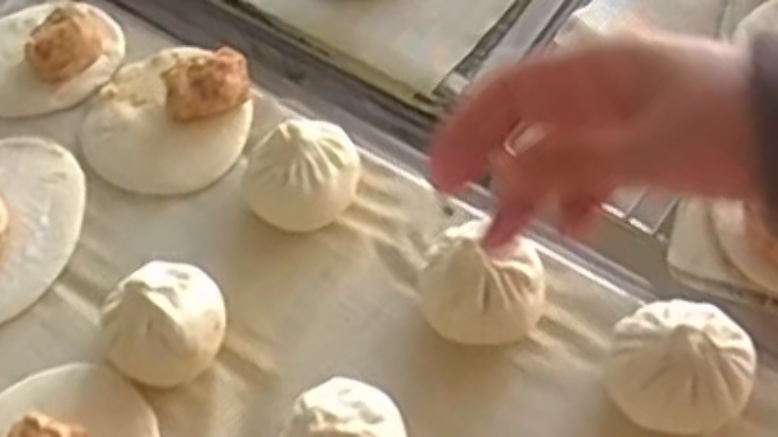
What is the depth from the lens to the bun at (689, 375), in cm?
45.3
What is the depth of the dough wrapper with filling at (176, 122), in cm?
58.7
